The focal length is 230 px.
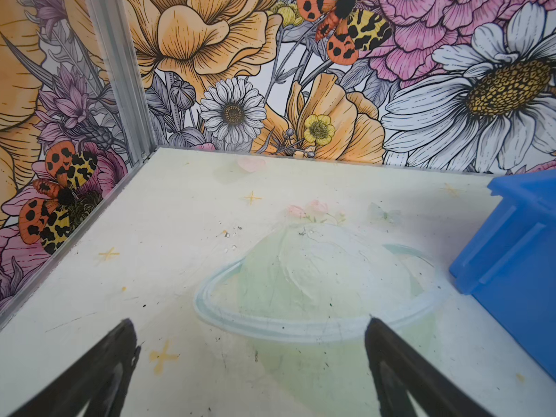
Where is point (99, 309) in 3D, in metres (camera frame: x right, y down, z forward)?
(-0.171, 0.090, 0.207)

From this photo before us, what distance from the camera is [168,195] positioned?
34.0 cm

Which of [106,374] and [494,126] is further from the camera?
[494,126]

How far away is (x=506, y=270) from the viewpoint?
0.762 ft

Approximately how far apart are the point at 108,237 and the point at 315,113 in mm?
380

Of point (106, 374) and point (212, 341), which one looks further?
point (212, 341)

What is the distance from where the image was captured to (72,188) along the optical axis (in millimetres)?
312

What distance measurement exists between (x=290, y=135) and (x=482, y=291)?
34.7cm

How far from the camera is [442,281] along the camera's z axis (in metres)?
0.279

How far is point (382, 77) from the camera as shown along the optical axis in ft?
1.312

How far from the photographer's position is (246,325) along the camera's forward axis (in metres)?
0.217

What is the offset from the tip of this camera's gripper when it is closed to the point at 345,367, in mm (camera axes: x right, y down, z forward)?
(65, 74, 110)

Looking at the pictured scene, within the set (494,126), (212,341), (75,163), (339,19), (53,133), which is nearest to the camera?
(212,341)

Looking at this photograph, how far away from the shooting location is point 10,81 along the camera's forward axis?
21.8cm

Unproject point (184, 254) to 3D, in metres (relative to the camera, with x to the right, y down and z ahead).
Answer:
(-0.111, 0.050, 0.265)

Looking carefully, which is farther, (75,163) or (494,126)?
(494,126)

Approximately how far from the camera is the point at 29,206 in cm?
25.2

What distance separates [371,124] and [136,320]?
45.5 centimetres

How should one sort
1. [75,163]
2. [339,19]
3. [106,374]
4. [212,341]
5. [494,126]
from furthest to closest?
[494,126] → [339,19] → [75,163] → [212,341] → [106,374]

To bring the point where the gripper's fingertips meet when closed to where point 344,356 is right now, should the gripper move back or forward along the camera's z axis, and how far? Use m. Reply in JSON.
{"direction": "forward", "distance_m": 0.115}

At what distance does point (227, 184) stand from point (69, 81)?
0.256m

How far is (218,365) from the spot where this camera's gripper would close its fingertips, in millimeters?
126

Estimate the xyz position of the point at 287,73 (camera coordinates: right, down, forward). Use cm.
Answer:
(1.3, -21.6, 39.8)

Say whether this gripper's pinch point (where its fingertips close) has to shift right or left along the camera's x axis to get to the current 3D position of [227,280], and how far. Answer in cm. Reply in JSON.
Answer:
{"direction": "left", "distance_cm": 4.4}

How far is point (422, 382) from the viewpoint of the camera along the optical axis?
7.2cm

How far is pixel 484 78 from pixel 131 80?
1.901 ft

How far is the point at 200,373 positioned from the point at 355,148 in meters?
0.431
